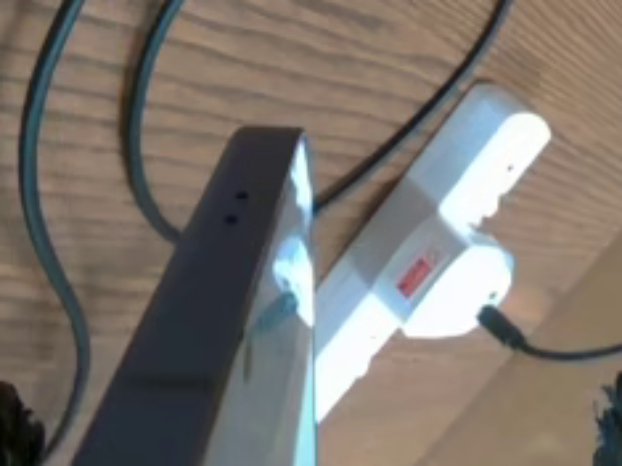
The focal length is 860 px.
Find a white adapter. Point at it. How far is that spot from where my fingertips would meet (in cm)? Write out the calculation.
Where the fingertips would meet: pixel (323, 429), depth ≈ 9.5 cm
White adapter: pixel (419, 271), depth ≈ 36.6 cm
Ahead = object depth − fingertip depth = 36.6 − 9.5 = 27.1 cm
Right of the fingertips ≈ 3.8 cm
Down from the fingertips ≈ 2.8 cm
Straight-line distance = √(ahead² + right² + down²) = √(27.1² + 3.8² + 2.8²) = 27.5 cm
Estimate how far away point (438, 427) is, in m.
0.74
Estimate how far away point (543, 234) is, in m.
0.59
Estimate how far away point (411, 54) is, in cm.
33.2
